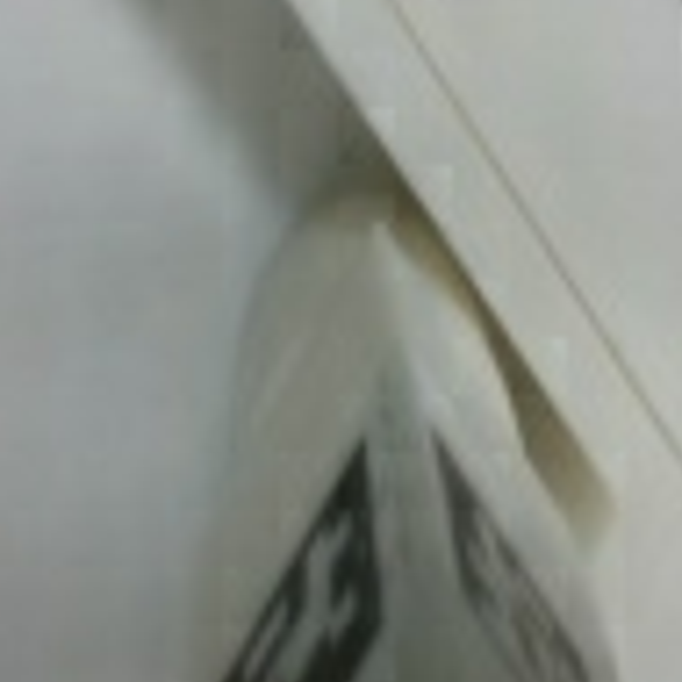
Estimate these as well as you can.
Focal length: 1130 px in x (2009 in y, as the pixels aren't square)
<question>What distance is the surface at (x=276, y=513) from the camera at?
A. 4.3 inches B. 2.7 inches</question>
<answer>A</answer>
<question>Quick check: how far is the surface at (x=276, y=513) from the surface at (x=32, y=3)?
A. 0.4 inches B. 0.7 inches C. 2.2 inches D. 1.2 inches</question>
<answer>C</answer>
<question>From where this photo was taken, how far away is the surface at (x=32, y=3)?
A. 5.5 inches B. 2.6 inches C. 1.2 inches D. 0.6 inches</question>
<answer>A</answer>
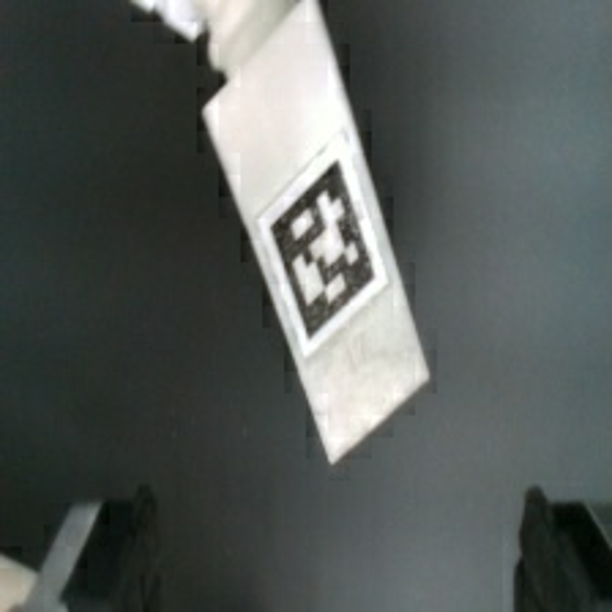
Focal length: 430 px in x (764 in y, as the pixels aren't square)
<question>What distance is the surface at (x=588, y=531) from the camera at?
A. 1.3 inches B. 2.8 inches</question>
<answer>B</answer>
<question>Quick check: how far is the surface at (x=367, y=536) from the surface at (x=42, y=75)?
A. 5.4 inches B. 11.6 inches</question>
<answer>A</answer>
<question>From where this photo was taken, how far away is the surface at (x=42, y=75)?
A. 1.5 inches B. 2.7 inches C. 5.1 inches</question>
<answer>C</answer>
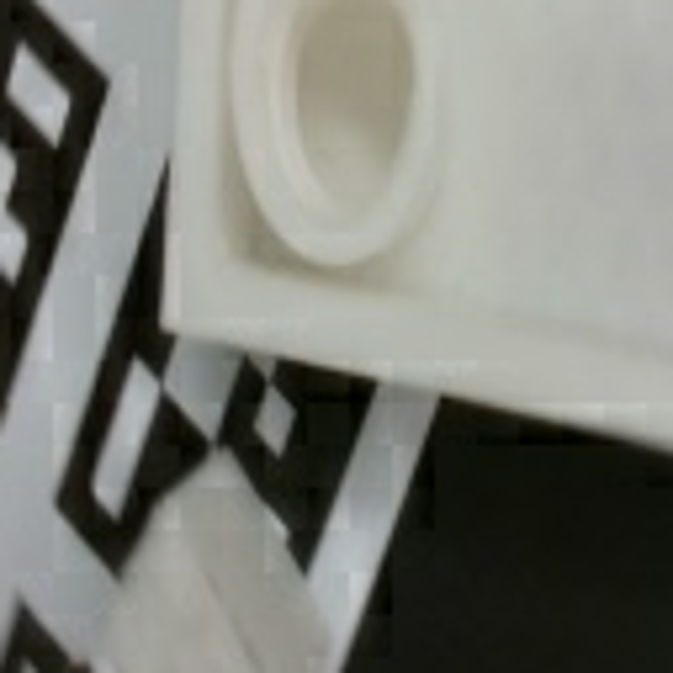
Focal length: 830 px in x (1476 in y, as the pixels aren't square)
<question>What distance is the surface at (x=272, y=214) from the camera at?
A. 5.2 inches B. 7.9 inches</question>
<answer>A</answer>
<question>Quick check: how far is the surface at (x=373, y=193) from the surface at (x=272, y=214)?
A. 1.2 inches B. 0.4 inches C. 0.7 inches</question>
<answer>A</answer>
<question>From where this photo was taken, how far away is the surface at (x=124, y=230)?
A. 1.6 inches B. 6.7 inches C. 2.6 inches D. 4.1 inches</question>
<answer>B</answer>
